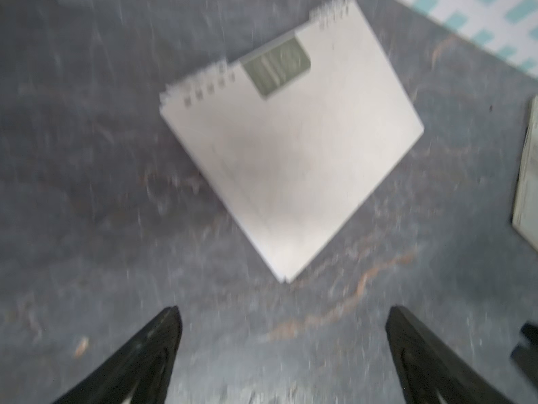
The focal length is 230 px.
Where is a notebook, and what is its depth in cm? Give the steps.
Pixel: (296, 124)
Opposite edges: (254, 51), (360, 204)
Size in the image = sqrt((360 - 254)^2 + (204 - 51)^2) = 186 px
Real size ≈ 15.6 cm
Depth = focal length * real size / size in the image = 230 * 15.6 / 186 = 19.3 cm
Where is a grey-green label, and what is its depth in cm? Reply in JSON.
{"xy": [271, 69], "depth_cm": 19.5}
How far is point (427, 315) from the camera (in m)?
0.230
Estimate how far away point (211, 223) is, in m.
0.165
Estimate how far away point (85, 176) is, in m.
0.142
